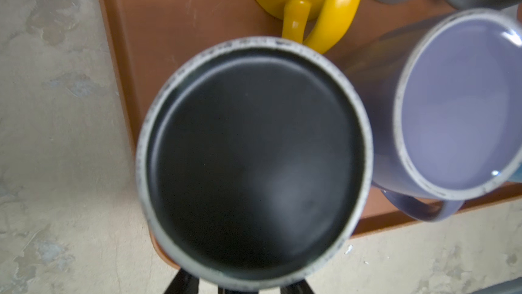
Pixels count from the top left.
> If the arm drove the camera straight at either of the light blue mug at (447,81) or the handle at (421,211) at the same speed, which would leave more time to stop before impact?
The handle.
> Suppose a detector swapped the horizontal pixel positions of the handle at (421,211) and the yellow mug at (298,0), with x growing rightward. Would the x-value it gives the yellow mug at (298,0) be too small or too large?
Too large.
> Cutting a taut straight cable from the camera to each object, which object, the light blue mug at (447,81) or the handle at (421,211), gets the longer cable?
The handle.
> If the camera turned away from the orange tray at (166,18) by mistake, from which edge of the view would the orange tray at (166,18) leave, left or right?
Left.
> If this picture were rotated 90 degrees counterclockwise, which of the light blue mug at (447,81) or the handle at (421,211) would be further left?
The light blue mug.
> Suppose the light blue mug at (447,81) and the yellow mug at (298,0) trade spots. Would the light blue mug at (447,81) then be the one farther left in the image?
Yes.
